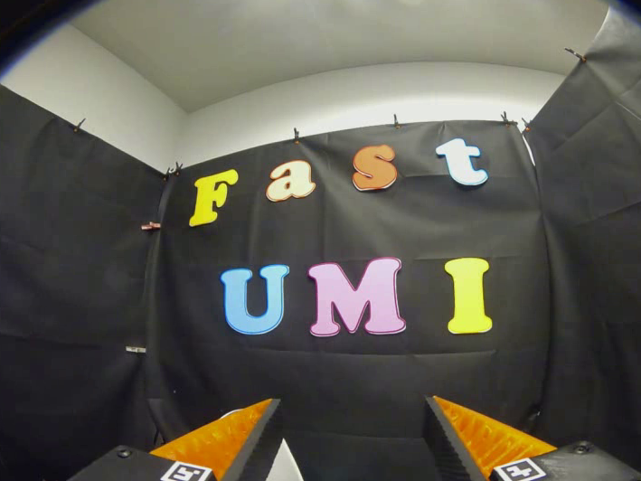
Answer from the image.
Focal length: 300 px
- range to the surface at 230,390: 103.7 centimeters
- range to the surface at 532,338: 74.1 centimeters
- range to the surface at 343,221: 115.8 centimeters
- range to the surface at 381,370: 87.2 centimeters
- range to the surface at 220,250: 132.3 centimeters
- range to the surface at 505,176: 101.6 centimeters
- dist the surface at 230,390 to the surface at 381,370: 64.7 centimeters
